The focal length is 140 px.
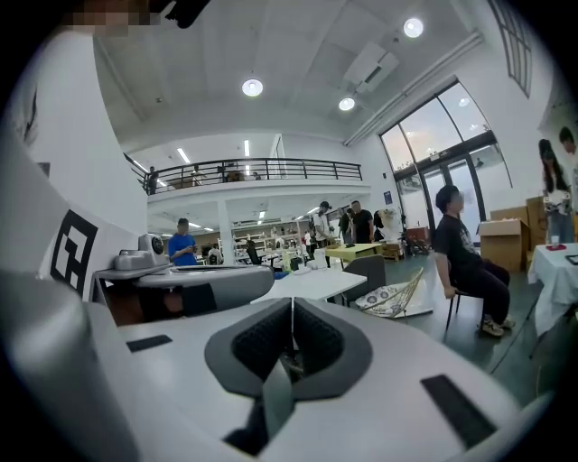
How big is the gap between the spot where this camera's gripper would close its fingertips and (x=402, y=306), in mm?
1065

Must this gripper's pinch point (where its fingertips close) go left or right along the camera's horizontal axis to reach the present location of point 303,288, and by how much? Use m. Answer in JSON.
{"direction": "right", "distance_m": 0.080}

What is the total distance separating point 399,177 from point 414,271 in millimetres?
3401

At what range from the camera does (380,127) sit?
3657 millimetres

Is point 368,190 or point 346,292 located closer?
point 346,292

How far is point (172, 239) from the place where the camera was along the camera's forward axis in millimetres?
1751

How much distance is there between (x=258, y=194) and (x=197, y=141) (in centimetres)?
371.9

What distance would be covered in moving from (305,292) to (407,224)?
16.282ft

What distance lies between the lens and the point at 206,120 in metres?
3.288

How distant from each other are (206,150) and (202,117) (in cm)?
170.1

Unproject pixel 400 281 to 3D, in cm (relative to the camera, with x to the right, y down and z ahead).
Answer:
(191.6, 90.5, 196.2)

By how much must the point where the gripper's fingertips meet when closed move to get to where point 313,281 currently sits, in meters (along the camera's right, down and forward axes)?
(0.156, 0.295, 0.801)

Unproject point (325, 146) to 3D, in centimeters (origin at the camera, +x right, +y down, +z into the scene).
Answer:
(131.8, -334.9, 482.9)

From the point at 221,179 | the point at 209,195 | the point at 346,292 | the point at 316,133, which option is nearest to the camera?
the point at 346,292

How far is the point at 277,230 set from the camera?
156.60 inches

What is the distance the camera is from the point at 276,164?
13.454 ft

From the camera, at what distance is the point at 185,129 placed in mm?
3219

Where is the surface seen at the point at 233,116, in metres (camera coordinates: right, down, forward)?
(-1.938, -3.771, 3.514)

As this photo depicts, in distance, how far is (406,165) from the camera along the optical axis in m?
3.476

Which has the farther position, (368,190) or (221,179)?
(368,190)

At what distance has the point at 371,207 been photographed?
4.929 metres

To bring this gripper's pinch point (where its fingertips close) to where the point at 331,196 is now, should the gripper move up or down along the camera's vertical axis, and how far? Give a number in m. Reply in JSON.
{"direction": "up", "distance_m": 1.337}

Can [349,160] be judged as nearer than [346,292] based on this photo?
No

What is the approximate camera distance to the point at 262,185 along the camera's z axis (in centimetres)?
357.0

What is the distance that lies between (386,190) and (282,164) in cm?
374.4

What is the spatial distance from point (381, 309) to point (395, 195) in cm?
465.1

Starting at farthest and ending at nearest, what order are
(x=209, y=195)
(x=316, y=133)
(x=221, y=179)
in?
(x=316, y=133) → (x=221, y=179) → (x=209, y=195)
